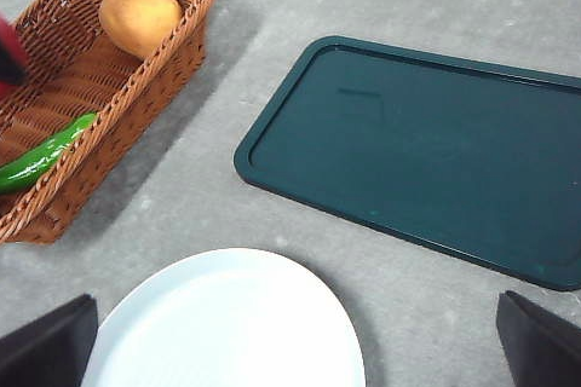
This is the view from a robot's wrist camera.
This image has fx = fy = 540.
For a straight-on approach to the basket at pixel (160, 55), shift the end effector 0.110 m to the left and 0.007 m up.
Measured along the approach axis, the fingertips are short of the basket at pixel (160, 55) by 0.343 m.
The pepper at pixel (10, 173) is positioned to the gripper's left.
Ignoring sideways offset, the pepper at pixel (10, 173) is ahead of the fingertips along the gripper's axis by 0.309 m.
